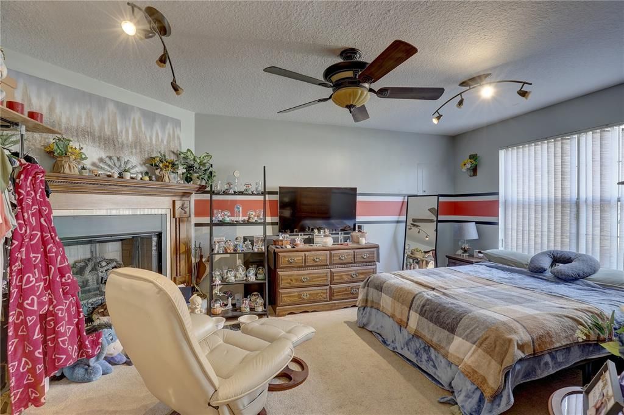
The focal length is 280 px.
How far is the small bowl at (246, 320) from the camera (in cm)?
292.8
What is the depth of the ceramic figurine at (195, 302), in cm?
322.1
